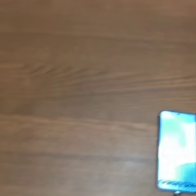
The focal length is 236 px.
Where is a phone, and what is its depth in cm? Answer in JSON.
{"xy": [178, 153], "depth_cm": 45.1}
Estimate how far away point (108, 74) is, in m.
0.509
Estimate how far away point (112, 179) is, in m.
0.434
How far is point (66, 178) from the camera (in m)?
0.431
